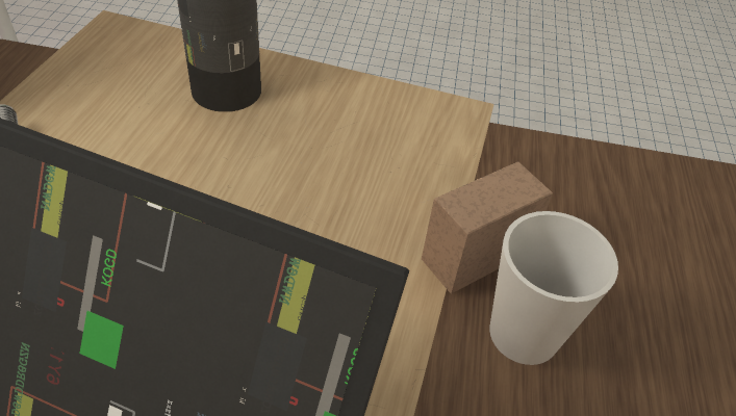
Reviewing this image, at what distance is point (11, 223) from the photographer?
291 mm

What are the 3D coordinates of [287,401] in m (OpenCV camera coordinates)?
(-0.032, 0.079, 0.269)

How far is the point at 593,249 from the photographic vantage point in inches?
15.31

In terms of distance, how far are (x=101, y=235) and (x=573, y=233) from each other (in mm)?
263

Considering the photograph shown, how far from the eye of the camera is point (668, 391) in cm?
41.2

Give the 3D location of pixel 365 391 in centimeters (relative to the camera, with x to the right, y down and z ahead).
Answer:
(-0.1, 7.2, 25.9)

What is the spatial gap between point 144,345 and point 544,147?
39.0 cm

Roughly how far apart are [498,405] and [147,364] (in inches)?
8.37

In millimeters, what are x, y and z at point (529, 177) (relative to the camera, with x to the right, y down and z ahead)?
(109, -21, 441)

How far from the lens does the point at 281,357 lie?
0.873ft

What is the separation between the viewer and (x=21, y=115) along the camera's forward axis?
0.540 metres

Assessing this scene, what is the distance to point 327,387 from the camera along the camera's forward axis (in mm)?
263

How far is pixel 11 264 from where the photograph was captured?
0.971 feet

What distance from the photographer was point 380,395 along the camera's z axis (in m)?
0.396

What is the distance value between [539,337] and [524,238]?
0.059 m

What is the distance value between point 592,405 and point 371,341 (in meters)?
0.214

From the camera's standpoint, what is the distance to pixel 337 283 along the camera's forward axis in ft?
0.827
